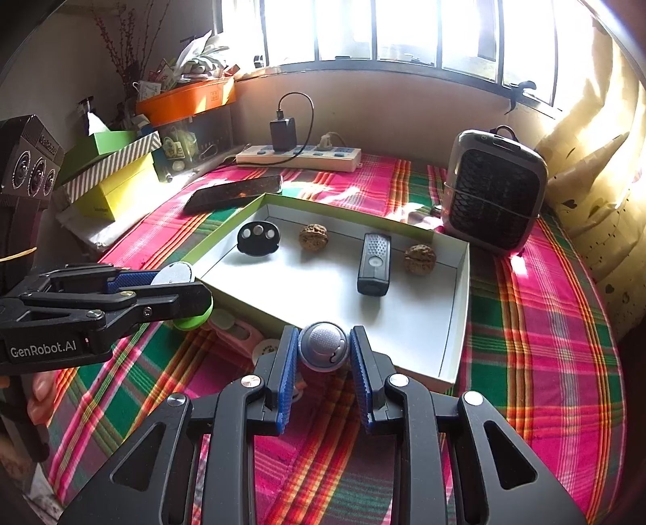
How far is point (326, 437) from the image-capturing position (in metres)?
0.135

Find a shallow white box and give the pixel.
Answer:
(460, 323)

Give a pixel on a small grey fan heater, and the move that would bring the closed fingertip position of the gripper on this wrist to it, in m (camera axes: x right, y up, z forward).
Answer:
[495, 194], offset (0.182, 0.117, 0.077)

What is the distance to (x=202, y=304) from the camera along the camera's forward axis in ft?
0.409

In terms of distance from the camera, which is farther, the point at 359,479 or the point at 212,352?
the point at 212,352

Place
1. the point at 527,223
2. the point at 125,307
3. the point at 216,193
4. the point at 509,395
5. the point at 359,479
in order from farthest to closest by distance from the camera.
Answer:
the point at 216,193
the point at 527,223
the point at 509,395
the point at 359,479
the point at 125,307

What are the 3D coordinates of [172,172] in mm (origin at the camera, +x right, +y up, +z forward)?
(-377, 248, 512)

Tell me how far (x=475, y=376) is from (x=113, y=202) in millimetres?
613

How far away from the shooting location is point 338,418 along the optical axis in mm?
144

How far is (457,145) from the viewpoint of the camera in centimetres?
21.7

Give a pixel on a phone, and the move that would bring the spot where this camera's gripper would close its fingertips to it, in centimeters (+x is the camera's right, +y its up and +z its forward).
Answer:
(233,192), offset (-13.8, 15.9, 22.9)

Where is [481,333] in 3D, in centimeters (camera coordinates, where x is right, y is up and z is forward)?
(14.0, -5.5, 18.0)

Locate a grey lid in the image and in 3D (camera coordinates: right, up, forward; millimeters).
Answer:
[174, 274], at (-88, -2, 131)

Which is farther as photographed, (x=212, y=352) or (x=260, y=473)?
(x=212, y=352)

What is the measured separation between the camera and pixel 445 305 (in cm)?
20.1

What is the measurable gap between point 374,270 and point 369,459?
148 millimetres

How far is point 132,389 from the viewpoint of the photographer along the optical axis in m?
0.150

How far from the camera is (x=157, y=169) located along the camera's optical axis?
503 millimetres

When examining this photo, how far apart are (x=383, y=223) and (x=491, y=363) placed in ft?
0.553

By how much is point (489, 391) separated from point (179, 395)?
199 mm

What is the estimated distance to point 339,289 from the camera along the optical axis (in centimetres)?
22.2
